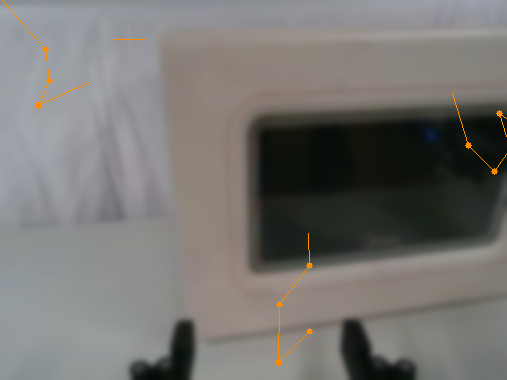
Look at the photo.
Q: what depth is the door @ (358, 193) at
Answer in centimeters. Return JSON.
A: {"result_cm": 30}
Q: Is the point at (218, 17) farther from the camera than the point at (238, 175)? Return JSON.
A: {"result": true}
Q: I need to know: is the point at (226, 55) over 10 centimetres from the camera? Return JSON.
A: {"result": true}
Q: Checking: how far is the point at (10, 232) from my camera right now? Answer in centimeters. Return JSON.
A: {"result_cm": 55}
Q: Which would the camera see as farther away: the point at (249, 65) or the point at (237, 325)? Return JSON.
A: {"result": "point at (237, 325)"}
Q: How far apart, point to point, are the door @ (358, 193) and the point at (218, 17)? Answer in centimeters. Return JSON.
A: {"result_cm": 40}
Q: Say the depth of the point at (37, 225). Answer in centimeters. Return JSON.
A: {"result_cm": 62}
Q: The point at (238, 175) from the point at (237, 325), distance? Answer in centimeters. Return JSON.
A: {"result_cm": 14}
